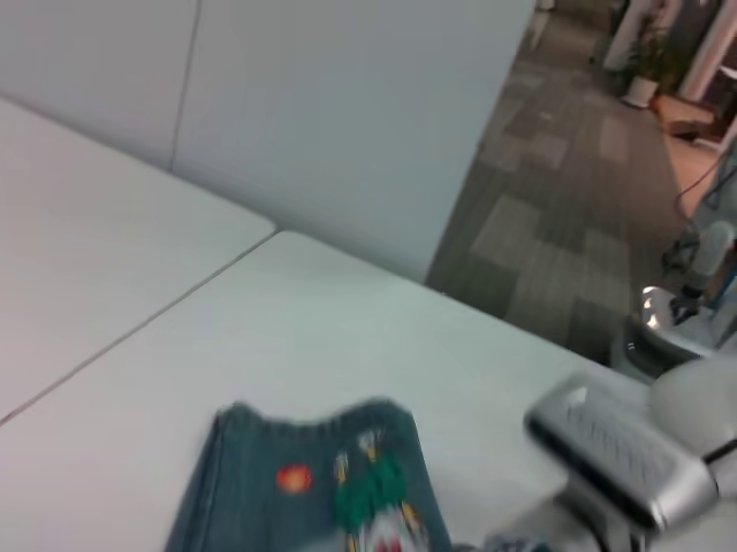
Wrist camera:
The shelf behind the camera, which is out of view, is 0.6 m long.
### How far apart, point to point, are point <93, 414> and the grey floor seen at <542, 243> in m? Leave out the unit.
2.716

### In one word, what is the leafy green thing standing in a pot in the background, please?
Plant

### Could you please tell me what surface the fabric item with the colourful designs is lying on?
A white tabletop

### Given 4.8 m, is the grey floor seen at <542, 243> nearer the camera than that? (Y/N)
Y.

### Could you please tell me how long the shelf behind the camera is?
0.6 m

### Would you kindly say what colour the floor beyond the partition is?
The floor is grey.

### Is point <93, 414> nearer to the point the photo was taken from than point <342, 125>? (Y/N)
Y.

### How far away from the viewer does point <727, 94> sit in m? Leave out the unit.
6.288

